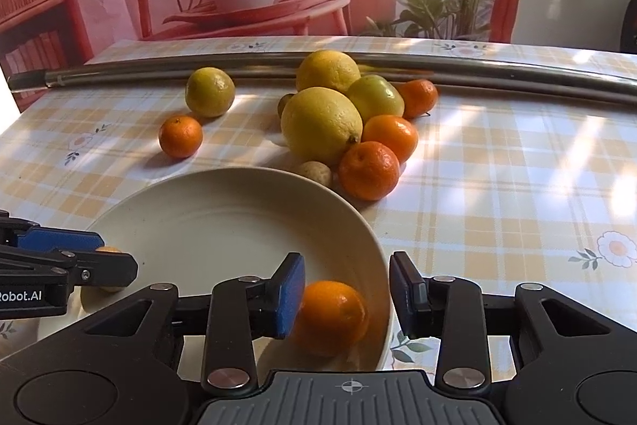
the lemon at pixel (322, 122) measured width ... 5.4 centimetres
the long steel pipe or the lemon at pixel (322, 122) nearer camera ... the lemon
